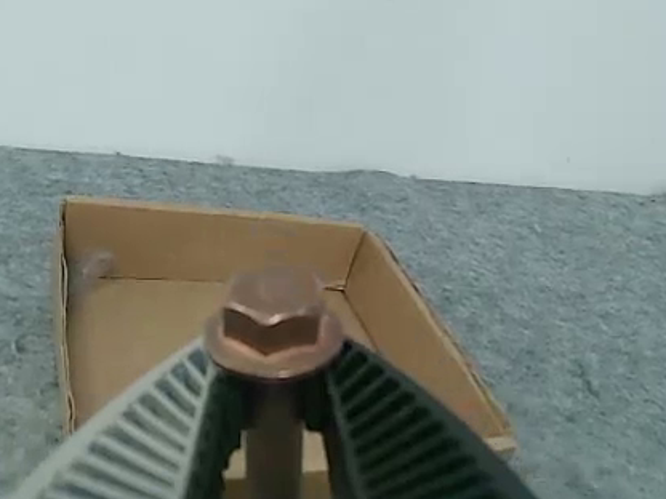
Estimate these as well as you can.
Estimate depth: the copper bolt at x=272, y=453. Around 13.1 centimetres.
Estimate depth: point x=202, y=80. Around 59.8 centimetres.
Estimate depth: point x=98, y=439. Around 9.9 centimetres.
Estimate depth: point x=471, y=111. Around 71.5 centimetres.
Estimate depth: point x=109, y=496. Around 8.9 centimetres.
Estimate depth: point x=226, y=95. Around 61.3 centimetres.
Of point x=391, y=439 and point x=357, y=63, which is a longer way from the camera? That would be point x=357, y=63.
Let me check the distance from the copper bolt at x=272, y=453 to point x=98, y=439. The distance is about 4.0 centimetres.
